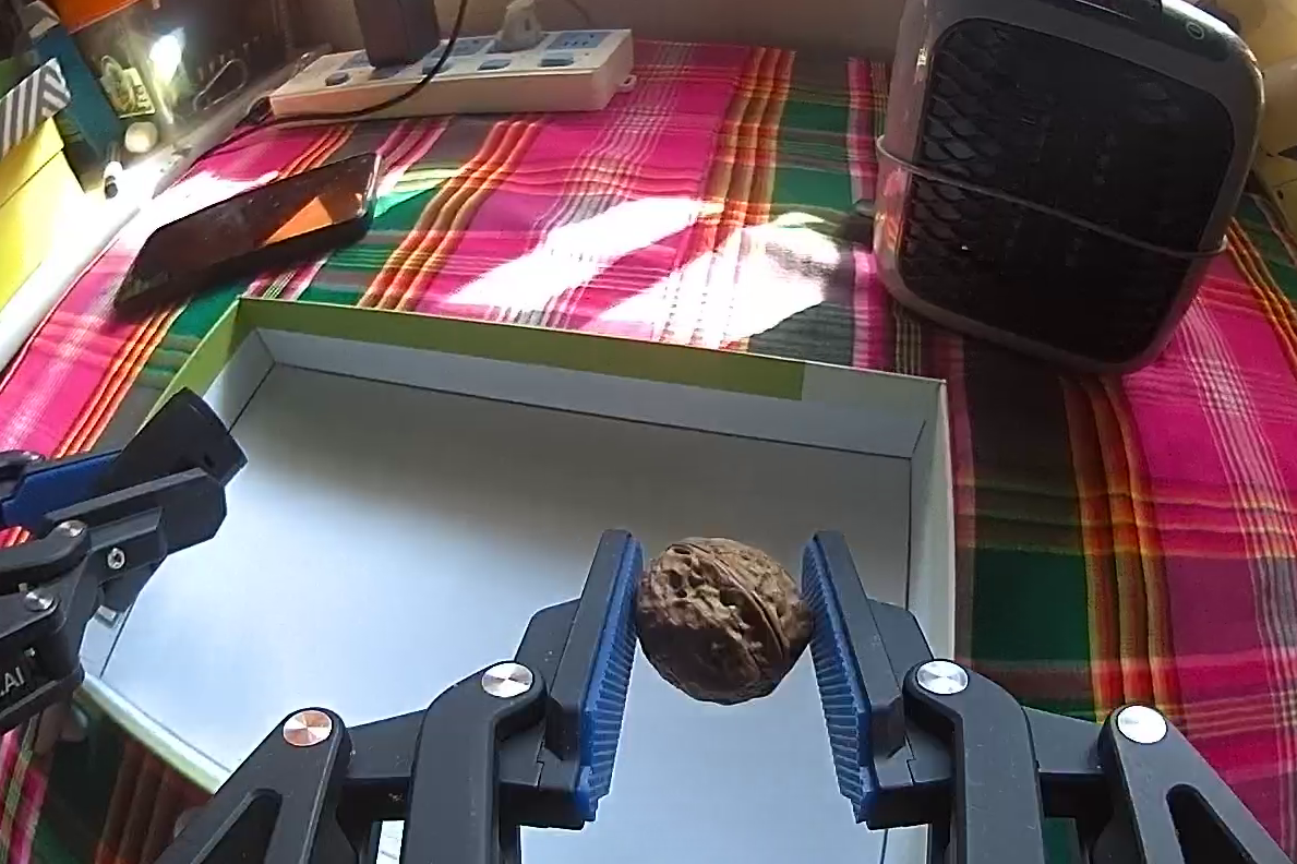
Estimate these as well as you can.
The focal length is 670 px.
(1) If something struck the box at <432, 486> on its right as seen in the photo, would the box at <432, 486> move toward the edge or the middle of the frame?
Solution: the edge
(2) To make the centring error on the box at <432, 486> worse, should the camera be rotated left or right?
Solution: right
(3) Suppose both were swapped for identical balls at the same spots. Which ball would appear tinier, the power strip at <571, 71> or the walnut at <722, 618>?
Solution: the power strip
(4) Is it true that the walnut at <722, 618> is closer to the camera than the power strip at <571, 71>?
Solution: yes
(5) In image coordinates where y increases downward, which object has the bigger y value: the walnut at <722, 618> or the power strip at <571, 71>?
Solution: the walnut
